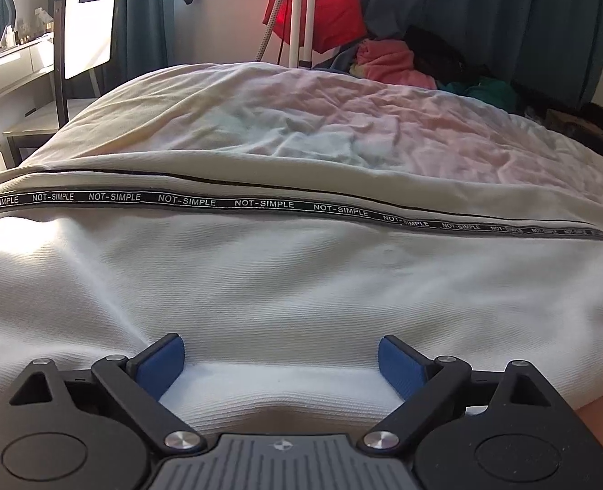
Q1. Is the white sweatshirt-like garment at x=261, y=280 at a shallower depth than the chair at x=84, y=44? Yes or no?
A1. Yes

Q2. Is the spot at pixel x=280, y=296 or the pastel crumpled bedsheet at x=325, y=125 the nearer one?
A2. spot at pixel x=280, y=296

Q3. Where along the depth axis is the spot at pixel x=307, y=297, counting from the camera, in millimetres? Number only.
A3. 174

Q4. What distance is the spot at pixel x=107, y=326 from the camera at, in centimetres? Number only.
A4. 13.5

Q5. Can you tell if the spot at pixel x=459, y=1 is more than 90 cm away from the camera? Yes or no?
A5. Yes

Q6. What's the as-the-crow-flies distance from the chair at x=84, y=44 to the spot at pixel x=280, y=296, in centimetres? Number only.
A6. 130.5

